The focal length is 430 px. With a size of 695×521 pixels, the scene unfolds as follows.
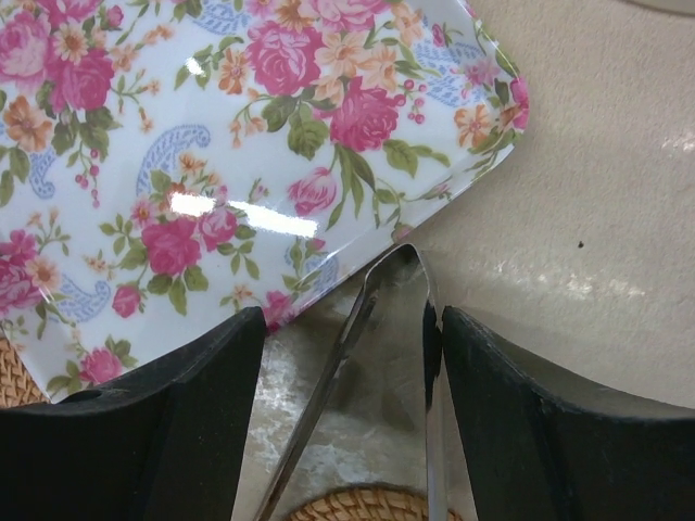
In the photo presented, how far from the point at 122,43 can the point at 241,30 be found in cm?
5.2

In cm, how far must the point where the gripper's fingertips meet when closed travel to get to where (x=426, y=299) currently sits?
3.0

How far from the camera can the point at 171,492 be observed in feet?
0.25

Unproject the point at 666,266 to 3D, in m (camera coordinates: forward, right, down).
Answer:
(0.146, 0.107, 0.000)

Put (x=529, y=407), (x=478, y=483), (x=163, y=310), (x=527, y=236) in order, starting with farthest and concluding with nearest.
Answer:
(x=163, y=310) > (x=527, y=236) > (x=478, y=483) > (x=529, y=407)

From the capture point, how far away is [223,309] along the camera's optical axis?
170mm

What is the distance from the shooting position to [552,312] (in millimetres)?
152

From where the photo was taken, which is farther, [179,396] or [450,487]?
[450,487]

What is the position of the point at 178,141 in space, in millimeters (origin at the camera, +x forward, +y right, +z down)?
(171, -71, -50)

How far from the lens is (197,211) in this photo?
0.17 metres

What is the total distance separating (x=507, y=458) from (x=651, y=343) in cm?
9.4

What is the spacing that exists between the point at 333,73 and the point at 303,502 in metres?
0.17

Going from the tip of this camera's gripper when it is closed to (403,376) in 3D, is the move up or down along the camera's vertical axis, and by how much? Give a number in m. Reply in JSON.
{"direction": "down", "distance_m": 0.023}

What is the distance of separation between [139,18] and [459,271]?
0.16 m

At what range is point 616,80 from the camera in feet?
0.48

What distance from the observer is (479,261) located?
6.14 inches

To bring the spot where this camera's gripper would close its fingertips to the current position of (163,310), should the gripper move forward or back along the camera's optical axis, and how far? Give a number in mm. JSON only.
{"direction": "forward", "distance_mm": 24}

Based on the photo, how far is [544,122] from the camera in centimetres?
15.2

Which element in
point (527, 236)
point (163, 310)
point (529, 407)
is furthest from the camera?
point (163, 310)

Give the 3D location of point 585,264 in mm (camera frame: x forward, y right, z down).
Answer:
(150, 81, -1)

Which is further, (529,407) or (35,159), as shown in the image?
(35,159)

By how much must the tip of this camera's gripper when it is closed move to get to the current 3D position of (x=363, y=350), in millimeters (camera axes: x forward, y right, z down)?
(15, 4, 14)

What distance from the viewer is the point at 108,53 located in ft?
0.57

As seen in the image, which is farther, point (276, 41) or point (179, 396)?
point (276, 41)

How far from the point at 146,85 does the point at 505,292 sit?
164 mm

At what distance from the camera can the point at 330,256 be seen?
0.16 metres

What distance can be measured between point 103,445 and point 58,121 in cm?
17.7
